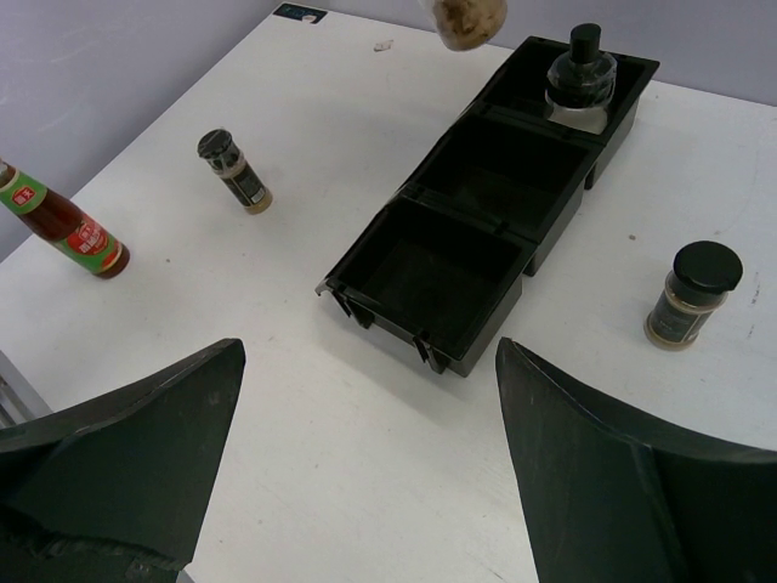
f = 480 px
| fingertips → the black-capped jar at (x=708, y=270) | 11.2 in |
